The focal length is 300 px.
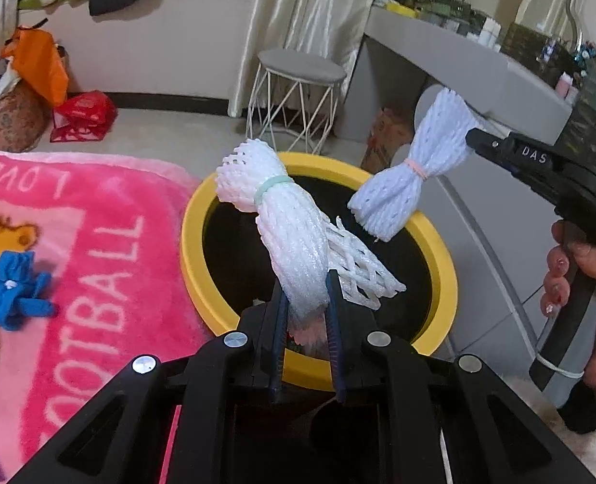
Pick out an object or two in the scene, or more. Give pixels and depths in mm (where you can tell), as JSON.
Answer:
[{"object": "wire stool", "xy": [298, 100]}, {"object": "yellow-rimmed bin", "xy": [206, 215], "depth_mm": 253}, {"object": "pink bear blanket", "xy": [76, 254], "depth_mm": 217}, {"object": "blue scrap", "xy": [16, 292]}]

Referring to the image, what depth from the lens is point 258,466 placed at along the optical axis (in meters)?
0.18

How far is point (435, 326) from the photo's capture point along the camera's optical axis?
0.23 metres

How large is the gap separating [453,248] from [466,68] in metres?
0.42

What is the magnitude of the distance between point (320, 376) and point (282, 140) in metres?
1.30

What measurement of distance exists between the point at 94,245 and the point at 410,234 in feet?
1.11

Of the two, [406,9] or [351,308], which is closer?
[351,308]

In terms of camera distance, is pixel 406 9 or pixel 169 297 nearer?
pixel 169 297

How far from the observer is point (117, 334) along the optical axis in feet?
0.62

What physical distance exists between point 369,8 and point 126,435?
4.738 feet

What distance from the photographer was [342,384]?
7.0 cm

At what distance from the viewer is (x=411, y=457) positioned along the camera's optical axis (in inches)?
1.70

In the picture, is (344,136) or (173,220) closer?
(173,220)

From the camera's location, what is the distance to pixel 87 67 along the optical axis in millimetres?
1051

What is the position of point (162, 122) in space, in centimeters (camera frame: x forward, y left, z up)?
(128.0, 68.0, 58.0)

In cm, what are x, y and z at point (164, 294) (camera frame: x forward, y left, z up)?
(22.6, 11.0, -4.5)

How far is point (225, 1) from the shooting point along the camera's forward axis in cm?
95.3

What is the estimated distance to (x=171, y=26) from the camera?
1.01 m
